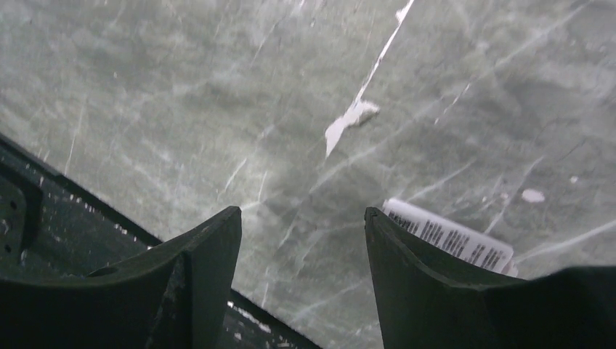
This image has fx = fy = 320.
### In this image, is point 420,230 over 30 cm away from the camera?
No

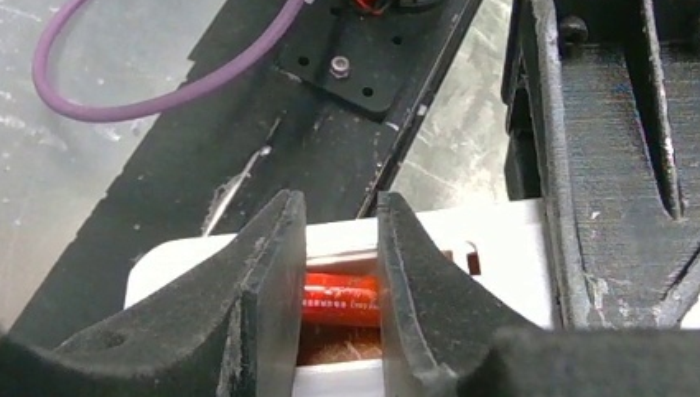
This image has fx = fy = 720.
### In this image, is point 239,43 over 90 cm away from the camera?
No

